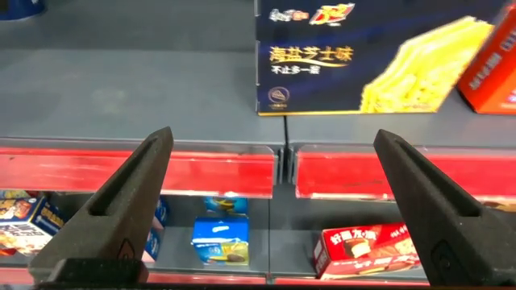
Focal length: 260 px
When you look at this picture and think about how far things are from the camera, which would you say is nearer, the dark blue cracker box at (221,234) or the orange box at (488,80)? Of the dark blue cracker box at (221,234) and the orange box at (488,80), the shallower in depth is the orange box.
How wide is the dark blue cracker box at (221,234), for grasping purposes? The estimated width of the dark blue cracker box at (221,234) is 3.8in.
